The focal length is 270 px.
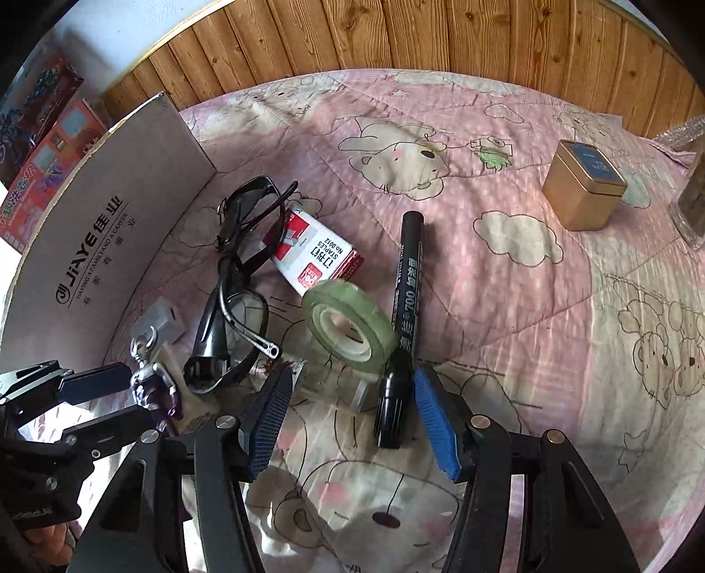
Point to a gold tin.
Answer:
(581, 185)

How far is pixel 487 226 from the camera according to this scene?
157 mm

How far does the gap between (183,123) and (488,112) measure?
0.320 metres

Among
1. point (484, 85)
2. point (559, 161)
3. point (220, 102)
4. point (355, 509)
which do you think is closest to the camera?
point (355, 509)

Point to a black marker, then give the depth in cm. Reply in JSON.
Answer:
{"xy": [403, 326], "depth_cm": 13.0}

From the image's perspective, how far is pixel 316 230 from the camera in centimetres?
15.4

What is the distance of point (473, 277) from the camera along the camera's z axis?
0.472ft

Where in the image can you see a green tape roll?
(347, 326)

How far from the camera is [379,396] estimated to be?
0.396ft

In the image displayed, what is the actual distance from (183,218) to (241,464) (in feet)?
0.832

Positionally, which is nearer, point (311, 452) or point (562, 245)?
point (311, 452)

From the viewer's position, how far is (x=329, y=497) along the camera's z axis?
4.26 inches

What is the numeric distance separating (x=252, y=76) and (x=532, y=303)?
58.0 centimetres

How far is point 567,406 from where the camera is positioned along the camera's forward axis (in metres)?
0.101

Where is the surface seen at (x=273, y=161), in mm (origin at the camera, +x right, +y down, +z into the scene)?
(-77, -135, 233)

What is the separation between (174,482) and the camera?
0.055 metres

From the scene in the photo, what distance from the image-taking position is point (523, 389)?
0.369ft

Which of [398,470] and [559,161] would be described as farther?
[559,161]

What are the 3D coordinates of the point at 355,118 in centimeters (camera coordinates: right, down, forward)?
(0.4, -19.1, 24.2)

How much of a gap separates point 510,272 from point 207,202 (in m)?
0.266
